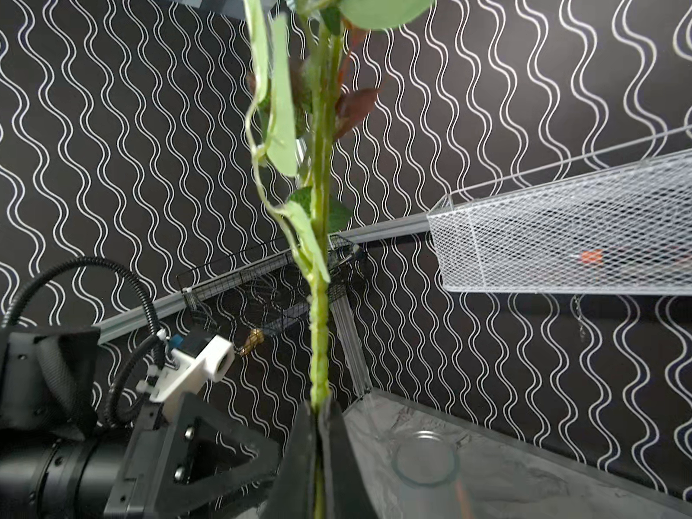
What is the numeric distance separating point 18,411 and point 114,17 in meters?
0.621

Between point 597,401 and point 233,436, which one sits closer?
point 233,436

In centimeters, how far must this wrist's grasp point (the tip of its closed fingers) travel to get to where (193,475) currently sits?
16.2

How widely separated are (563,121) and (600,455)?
0.464 metres

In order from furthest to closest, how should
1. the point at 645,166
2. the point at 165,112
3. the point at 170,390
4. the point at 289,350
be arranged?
the point at 289,350 > the point at 165,112 > the point at 645,166 > the point at 170,390

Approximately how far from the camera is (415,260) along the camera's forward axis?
2.061 feet

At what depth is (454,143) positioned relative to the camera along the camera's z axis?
1.654 feet

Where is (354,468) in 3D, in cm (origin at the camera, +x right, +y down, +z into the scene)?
(0.1, 4.4, 6.8)

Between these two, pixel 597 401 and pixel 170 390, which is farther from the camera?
pixel 597 401

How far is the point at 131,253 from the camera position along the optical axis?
484mm

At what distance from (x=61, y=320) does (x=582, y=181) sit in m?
0.703

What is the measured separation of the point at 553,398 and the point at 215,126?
2.588ft

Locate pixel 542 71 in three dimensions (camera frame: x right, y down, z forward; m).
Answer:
(0.255, -0.233, 0.405)

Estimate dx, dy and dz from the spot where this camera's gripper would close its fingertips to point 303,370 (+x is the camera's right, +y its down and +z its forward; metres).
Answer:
(-0.101, 0.213, 0.634)

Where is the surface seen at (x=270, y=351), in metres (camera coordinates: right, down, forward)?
(-0.179, 0.199, 0.666)

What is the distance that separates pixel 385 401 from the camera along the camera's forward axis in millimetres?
731

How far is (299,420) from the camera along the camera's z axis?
0.083 m

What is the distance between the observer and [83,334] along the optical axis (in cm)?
20.7

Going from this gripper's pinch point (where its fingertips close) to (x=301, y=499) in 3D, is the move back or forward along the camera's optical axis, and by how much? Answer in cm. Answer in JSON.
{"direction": "back", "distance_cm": 3.6}

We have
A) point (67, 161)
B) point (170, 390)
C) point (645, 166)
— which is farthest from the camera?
point (67, 161)

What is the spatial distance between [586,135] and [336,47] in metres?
0.442

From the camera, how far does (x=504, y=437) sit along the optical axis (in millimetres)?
569

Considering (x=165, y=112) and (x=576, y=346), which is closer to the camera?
(x=576, y=346)

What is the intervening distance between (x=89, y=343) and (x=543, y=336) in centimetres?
59.1

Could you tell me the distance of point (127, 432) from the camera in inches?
8.44

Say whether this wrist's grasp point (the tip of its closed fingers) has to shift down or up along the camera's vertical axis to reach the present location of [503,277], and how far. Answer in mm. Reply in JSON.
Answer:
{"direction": "up", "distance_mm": 28}

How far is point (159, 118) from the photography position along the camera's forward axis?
0.523m
